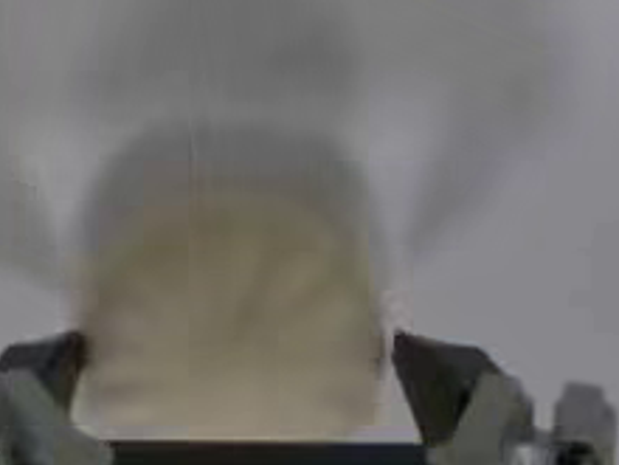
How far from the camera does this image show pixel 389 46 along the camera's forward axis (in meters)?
0.248

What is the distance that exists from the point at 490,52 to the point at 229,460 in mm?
141

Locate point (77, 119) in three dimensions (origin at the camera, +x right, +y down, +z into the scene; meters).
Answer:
(-0.060, -0.029, 0.231)

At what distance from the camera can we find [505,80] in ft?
0.841

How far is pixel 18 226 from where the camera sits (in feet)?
0.762

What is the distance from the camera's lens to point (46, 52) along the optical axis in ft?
0.736

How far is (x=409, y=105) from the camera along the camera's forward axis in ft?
0.830

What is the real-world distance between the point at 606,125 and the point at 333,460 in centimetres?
14.3

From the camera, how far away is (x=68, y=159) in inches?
9.17

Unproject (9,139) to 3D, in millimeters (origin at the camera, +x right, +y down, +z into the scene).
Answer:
(-76, -23, 226)

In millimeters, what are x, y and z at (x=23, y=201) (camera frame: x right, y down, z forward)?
(-74, -8, 232)

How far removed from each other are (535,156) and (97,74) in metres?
0.122

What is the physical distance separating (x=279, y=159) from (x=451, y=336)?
69 mm

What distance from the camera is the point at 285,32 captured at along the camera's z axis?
0.792 ft

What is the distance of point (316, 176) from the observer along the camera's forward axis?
251mm

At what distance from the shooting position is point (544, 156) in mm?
263
